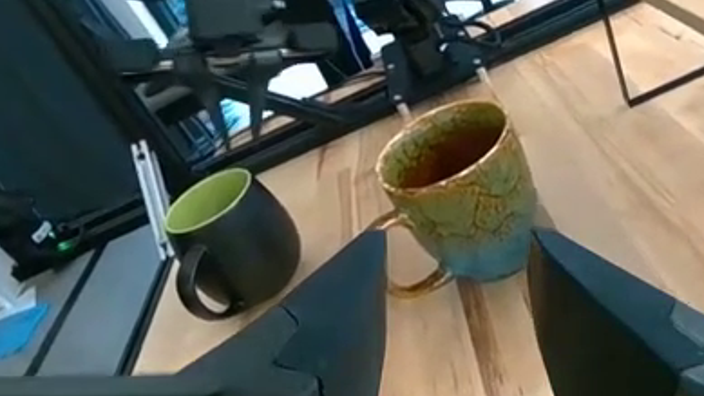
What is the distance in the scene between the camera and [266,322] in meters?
0.071

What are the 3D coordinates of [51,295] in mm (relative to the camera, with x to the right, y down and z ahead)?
(-1373, 443, 2895)

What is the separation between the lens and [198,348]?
1.824ft

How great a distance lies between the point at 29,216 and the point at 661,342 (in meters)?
0.923

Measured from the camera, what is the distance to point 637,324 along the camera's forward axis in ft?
0.221

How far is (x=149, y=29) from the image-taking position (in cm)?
352.0

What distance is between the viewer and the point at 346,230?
0.592 meters

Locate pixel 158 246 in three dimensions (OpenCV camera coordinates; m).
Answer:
(-0.229, 0.057, 0.738)

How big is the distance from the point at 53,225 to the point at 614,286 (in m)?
0.927

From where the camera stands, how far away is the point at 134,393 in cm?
3.7

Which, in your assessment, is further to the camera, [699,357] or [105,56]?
[105,56]

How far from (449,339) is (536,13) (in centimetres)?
49.0

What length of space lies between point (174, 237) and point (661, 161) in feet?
1.313

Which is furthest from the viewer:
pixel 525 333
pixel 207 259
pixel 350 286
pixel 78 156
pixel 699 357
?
pixel 78 156

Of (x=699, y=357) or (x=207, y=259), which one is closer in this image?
(x=699, y=357)

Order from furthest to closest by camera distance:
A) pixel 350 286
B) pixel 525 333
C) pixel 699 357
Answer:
pixel 525 333, pixel 350 286, pixel 699 357

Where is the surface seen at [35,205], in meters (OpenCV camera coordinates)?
(-0.441, 0.008, 0.873)

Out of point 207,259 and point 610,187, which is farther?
point 207,259

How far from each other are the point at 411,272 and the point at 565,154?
0.575 ft

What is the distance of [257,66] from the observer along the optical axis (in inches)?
19.58

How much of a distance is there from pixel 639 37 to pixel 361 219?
1.203 feet

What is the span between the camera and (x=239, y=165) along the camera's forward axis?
2.633 ft

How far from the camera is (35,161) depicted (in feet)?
9.630
